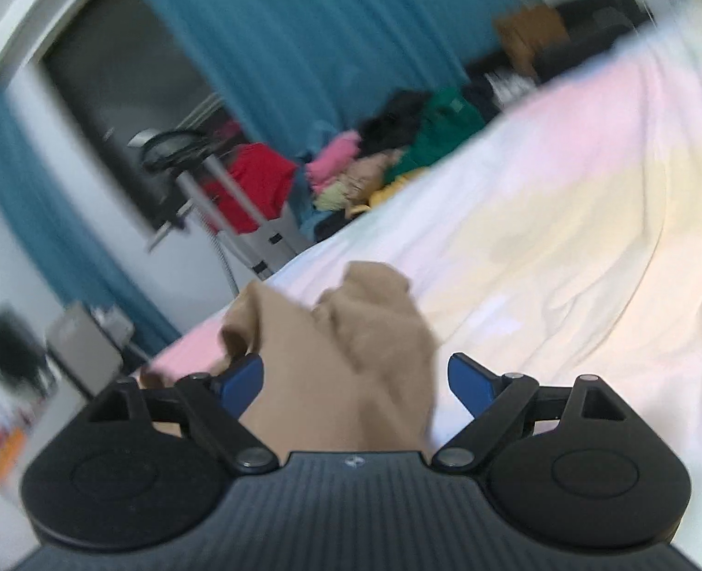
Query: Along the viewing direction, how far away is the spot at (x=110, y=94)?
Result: 1.27 m
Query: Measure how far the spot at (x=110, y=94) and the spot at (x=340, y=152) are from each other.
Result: 1.34 m
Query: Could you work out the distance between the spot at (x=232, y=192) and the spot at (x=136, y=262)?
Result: 0.95 m
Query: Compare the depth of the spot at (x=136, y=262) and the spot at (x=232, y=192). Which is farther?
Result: The spot at (x=136, y=262)
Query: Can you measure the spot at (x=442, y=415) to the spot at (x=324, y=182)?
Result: 1.14 m
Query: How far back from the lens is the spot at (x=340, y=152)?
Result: 1.20 m
